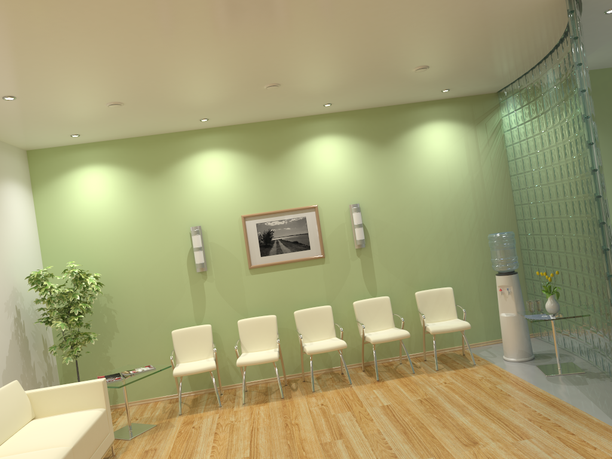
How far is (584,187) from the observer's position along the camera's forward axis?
5.13 metres

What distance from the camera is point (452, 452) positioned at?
4103 millimetres

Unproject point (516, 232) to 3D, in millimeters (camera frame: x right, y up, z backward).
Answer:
(2851, -36, -7173)

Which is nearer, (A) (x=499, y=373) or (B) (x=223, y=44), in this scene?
(B) (x=223, y=44)

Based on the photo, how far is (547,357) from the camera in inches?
244

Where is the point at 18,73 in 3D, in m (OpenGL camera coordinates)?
(-2.18, 1.18, -4.02)

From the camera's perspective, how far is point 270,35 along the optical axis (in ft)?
13.1

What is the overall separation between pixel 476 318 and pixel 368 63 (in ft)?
12.6

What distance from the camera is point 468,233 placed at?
7.11 m

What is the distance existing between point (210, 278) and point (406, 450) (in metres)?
3.43

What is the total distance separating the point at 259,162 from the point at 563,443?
4.57 meters

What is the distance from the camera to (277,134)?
6.89 m

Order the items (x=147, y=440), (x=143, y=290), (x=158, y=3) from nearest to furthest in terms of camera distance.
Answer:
1. (x=158, y=3)
2. (x=147, y=440)
3. (x=143, y=290)

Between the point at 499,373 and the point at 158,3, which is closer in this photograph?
the point at 158,3

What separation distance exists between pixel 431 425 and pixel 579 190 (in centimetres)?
275

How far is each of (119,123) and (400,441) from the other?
14.4ft

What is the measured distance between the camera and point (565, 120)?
542 centimetres

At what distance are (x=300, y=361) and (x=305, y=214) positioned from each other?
1908 millimetres

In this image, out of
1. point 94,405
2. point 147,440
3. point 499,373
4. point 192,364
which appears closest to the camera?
point 94,405

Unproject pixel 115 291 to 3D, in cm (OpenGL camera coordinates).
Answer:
(-240, -79, -667)

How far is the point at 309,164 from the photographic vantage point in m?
6.92

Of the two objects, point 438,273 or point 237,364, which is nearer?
point 237,364

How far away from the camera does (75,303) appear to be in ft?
19.8
